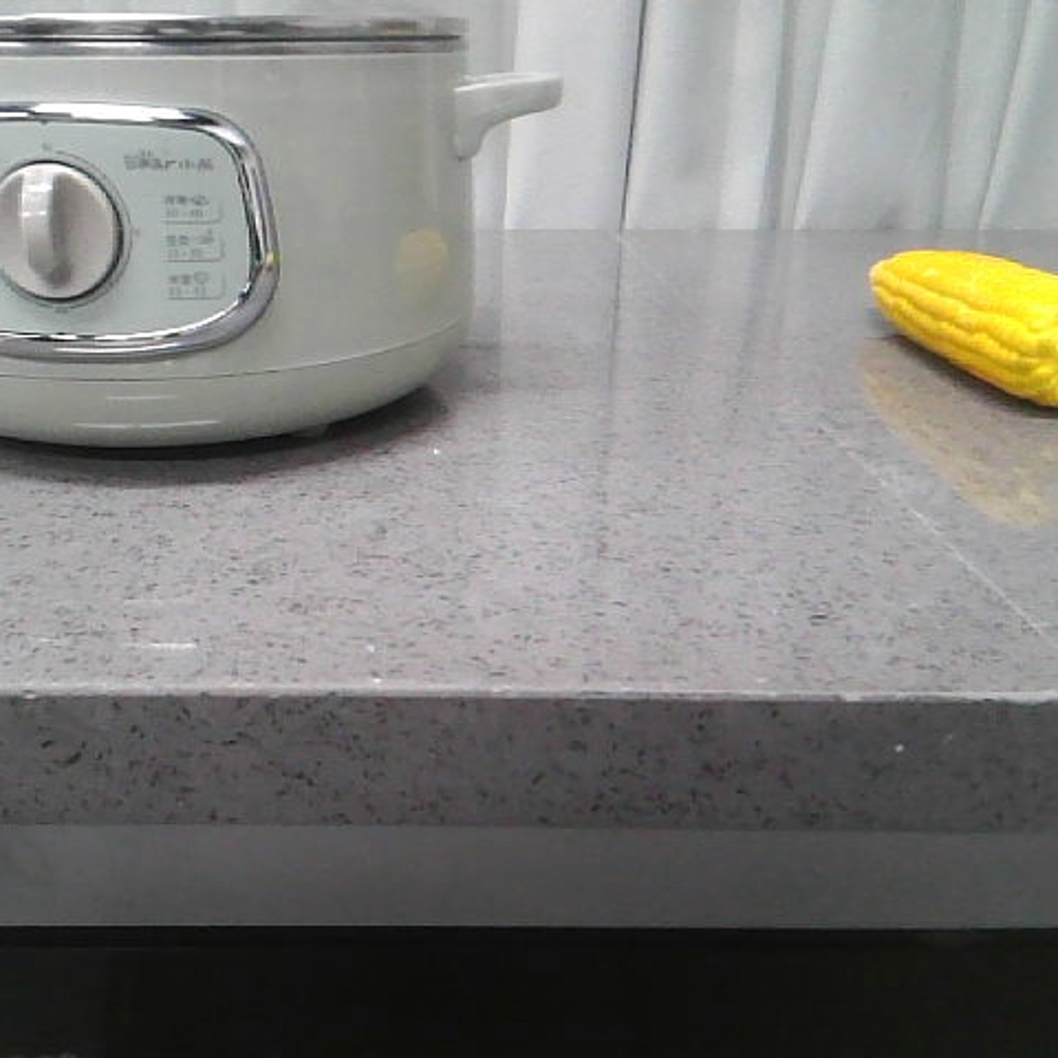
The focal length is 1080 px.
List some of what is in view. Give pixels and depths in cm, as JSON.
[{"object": "yellow corn cob", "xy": [1012, 327], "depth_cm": 41.8}, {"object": "pale green electric cooking pot", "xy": [67, 230], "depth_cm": 31.6}, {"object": "white curtain", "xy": [666, 115], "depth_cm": 80.1}]
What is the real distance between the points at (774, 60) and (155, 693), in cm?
76.3
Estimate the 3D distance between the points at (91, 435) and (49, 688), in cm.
12.3
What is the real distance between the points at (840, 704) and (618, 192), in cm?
64.9
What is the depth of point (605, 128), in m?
0.802
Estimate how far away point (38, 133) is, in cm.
31.4
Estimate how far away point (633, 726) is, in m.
0.254
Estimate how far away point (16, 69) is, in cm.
31.4
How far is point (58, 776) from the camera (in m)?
0.261
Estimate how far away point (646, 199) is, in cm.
82.4
